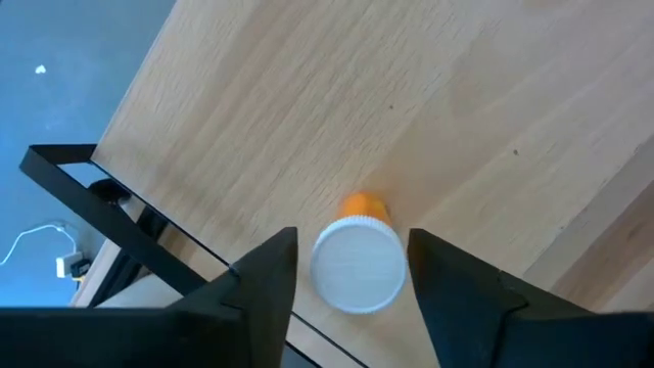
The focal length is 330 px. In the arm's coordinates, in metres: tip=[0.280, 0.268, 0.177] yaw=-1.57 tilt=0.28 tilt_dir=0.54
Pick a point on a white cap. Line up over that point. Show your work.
White cap: pixel (357, 259)
Where the gripper would land: (360, 244)
Error right in the picture ≈ 0.001 m
Error up in the picture ≈ 0.002 m
Picture right, in the arm's axes = (cos(yaw), sin(yaw)) = (cos(-1.57), sin(-1.57)) = (0.001, -1.000)
Picture up, in the arm's axes = (-sin(yaw), cos(yaw)) = (1.000, 0.001)
Move = error right × picture right + error up × picture up = 0.001 × (0.001, -1.000) + 0.002 × (1.000, 0.001) = (0.002, -0.001) m
New position = tip + move = (0.280, 0.268) + (0.002, -0.001) = (0.282, 0.267) m
Length of the move = √(0.002² + (-0.001)²) = 0.002 m
Lined up before moving (within 0.02 m)? 0.002 < 0.02, so yes
